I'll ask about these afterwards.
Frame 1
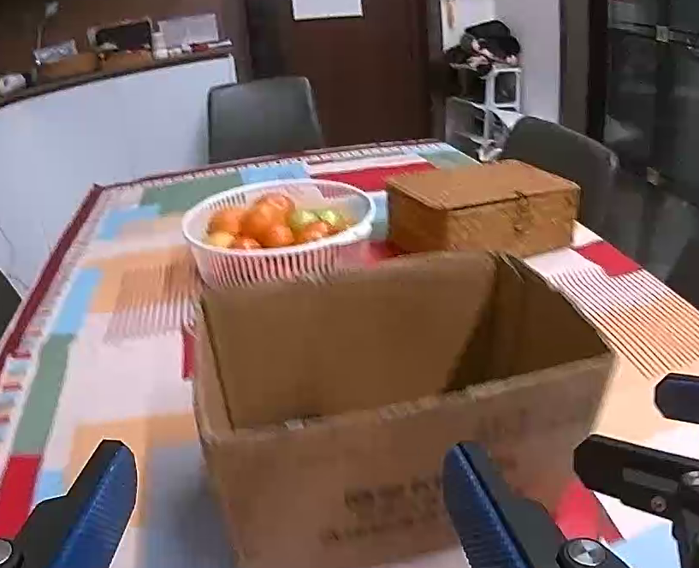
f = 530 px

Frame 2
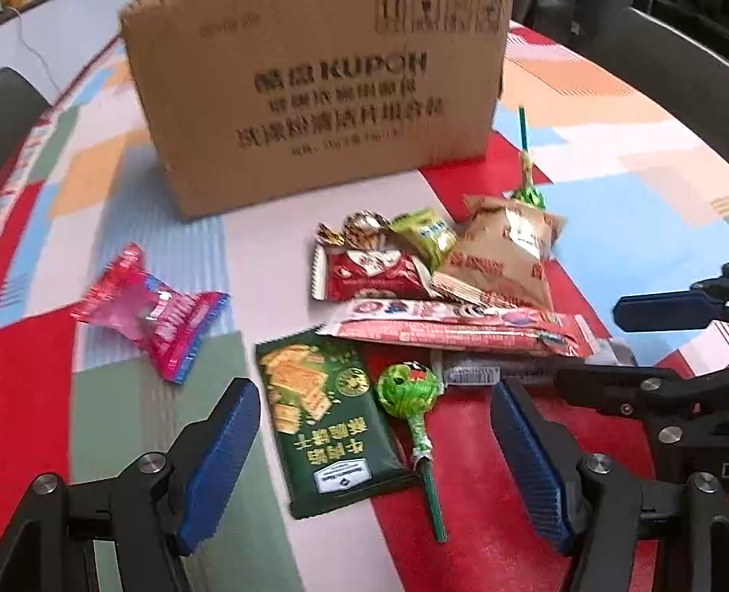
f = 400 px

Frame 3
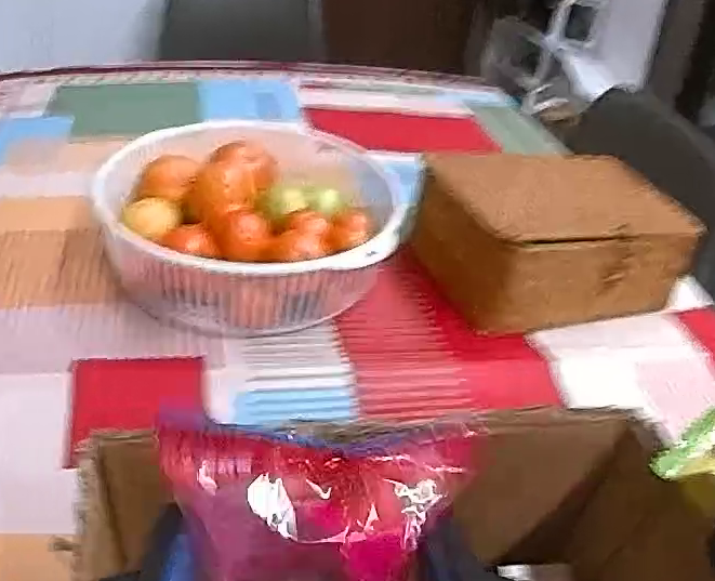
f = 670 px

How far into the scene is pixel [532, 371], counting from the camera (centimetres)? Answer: 51.8 centimeters
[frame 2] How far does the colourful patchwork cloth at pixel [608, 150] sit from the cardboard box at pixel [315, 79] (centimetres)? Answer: 28.1 centimeters
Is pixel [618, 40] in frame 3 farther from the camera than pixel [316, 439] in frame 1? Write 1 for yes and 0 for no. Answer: 1
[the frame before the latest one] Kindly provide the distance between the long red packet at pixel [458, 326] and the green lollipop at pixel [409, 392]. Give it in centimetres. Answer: 3.7 centimeters
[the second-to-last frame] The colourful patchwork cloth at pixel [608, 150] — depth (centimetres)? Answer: 31.0 centimeters
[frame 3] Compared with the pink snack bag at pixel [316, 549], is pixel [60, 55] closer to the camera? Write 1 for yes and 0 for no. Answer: 0
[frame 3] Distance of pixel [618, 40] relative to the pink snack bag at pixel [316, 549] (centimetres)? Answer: 219.8 centimeters
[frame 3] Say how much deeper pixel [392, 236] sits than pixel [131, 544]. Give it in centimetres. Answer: 25.2 centimeters
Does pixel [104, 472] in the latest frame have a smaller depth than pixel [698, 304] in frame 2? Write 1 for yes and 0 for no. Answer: 0
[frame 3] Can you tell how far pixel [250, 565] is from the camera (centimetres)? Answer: 10.0 centimeters
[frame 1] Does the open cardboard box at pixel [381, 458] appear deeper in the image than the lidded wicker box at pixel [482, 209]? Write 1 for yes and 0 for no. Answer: 0
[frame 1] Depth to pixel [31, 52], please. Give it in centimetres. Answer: 180.9 centimeters
